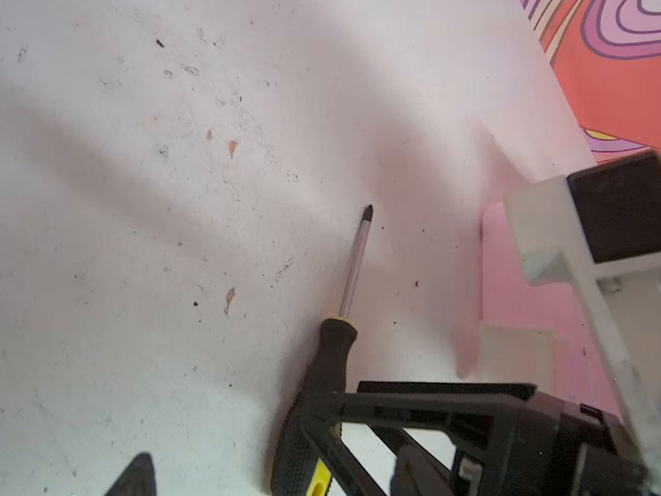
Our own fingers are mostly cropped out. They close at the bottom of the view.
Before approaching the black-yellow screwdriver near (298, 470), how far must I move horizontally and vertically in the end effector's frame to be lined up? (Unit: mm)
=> right 12 millimetres, down 65 millimetres
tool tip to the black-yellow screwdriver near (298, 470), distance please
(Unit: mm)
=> ~82 millimetres
